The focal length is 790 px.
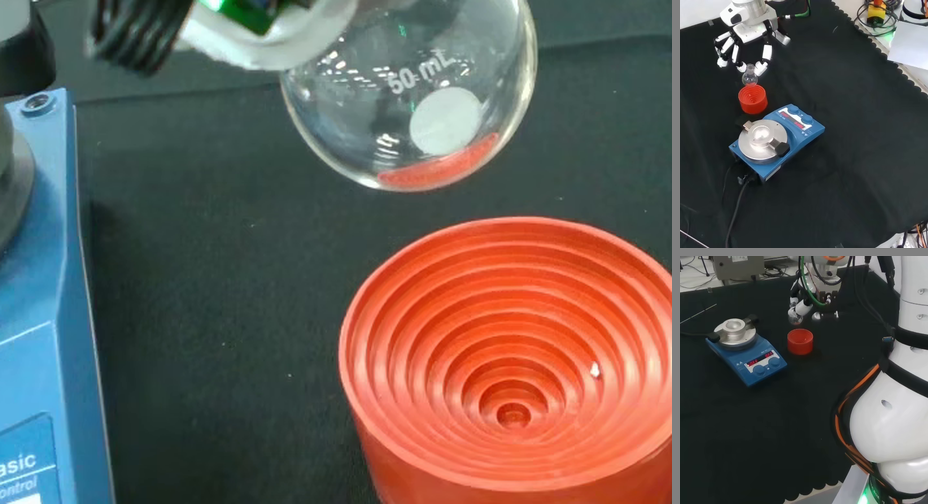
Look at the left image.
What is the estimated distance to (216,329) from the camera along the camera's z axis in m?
0.303

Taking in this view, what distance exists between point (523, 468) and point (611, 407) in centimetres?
3.5

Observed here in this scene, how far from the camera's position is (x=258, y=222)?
34.5cm

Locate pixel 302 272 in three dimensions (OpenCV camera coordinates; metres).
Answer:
(-0.013, 0.008, 0.318)

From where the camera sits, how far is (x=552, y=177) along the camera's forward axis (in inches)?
13.13

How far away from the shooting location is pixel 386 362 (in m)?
0.230

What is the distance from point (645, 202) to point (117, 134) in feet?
0.855

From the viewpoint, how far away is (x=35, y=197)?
28.3 cm

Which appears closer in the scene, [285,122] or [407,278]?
[407,278]

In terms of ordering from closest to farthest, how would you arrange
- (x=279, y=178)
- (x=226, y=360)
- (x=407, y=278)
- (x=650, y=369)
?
(x=650, y=369) < (x=407, y=278) < (x=226, y=360) < (x=279, y=178)

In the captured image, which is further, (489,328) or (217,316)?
(217,316)

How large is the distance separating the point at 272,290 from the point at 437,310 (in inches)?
3.51

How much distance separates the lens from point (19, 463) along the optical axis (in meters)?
0.202

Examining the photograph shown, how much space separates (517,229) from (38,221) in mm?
160

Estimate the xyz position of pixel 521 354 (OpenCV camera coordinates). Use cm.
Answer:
(5.8, 3.2, 24.7)

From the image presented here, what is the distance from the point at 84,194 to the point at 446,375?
0.531 feet

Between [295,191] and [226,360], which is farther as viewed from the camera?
[295,191]

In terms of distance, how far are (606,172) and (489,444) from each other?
156 millimetres

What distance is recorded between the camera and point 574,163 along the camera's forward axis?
33.7 cm

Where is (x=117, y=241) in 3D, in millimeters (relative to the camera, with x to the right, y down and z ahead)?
(-96, -4, 351)

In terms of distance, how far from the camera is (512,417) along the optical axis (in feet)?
0.802

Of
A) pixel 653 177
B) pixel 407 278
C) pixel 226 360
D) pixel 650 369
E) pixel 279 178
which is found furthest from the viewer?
pixel 279 178

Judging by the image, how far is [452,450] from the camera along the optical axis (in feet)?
0.686
